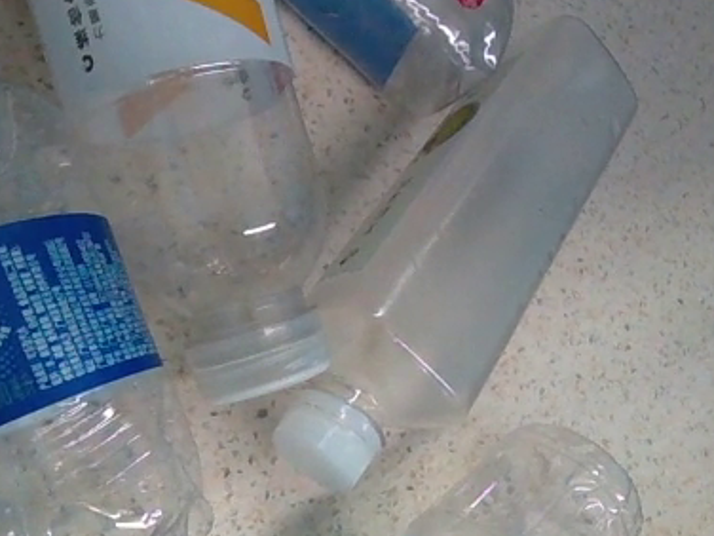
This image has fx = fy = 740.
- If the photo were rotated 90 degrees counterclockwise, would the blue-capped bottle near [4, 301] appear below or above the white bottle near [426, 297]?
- below
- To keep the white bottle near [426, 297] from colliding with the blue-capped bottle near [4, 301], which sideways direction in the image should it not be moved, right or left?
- left
